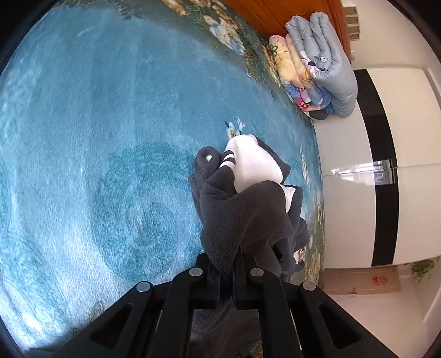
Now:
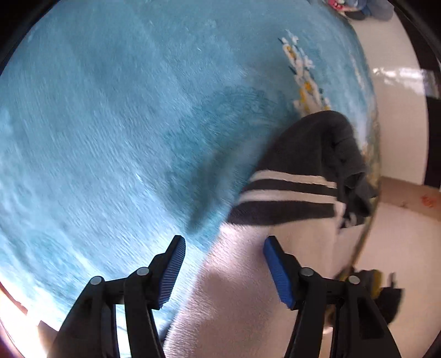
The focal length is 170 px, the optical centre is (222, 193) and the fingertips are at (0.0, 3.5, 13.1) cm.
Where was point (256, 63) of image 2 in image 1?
[196, 134]
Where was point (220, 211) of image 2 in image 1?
[128, 230]
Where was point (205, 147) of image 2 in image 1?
[132, 176]
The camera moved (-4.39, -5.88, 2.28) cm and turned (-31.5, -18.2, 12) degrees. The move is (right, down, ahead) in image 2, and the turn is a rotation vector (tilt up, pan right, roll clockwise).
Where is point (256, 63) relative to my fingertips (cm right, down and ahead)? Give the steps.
Match in image 1: (196, 134)
Lens distortion: too large to triangulate
Depth ≈ 15.5 cm
Right of the camera ≈ 4.0 cm
Down from the camera ≈ -15.5 cm
From the fingertips = (right, down, depth) - fingertips = (4.0, -15.5, 15.5) - (0.0, 3.5, 13.1) = (4.0, -19.0, 2.4) cm
Between the fingers? no
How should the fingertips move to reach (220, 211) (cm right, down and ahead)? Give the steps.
Match in image 1: (128, 230)
Lens distortion: too large to triangulate
Depth ≈ 16.2 cm
Right of the camera = (x - centre x) × depth / focal length = (220 - 222) × 16.2 / 170 = -0.2 cm
Down from the camera = (y - centre y) × depth / focal length = (211 - 193) × 16.2 / 170 = 1.7 cm
From the fingertips = (right, down, depth) - fingertips = (-0.2, 1.7, 16.2) - (0.0, 3.5, 13.1) = (-0.2, -1.8, 3.1) cm
Between the fingers? no
